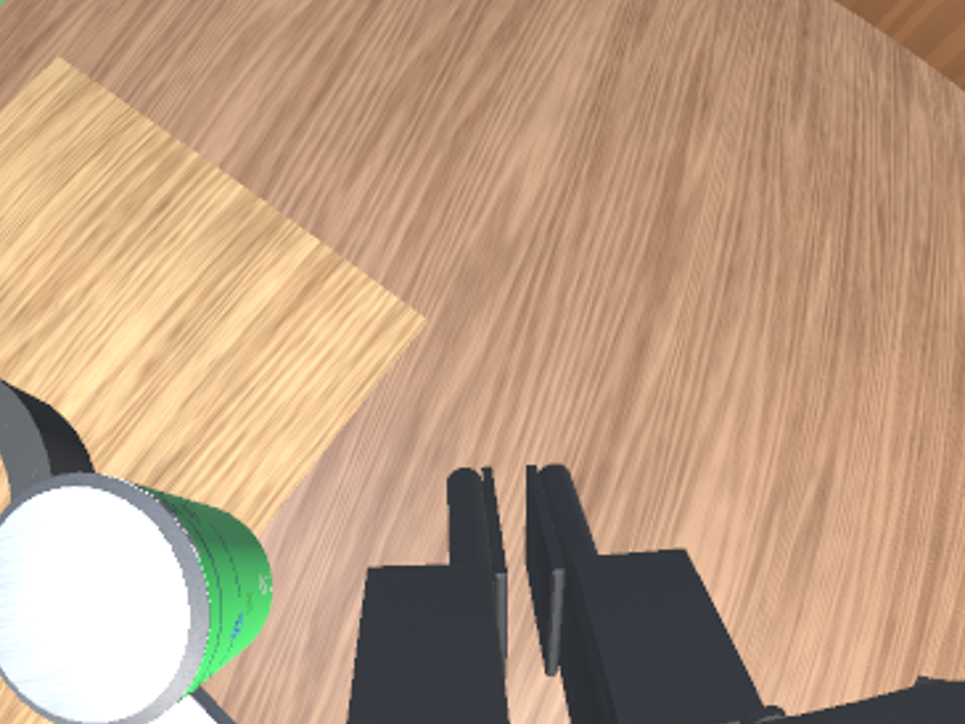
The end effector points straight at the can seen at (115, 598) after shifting 3.5 inches to the left and 1.2 inches down.
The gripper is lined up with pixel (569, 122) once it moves 2.2 inches to the right and 2.8 inches up.
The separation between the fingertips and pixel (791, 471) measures 9.4 inches.
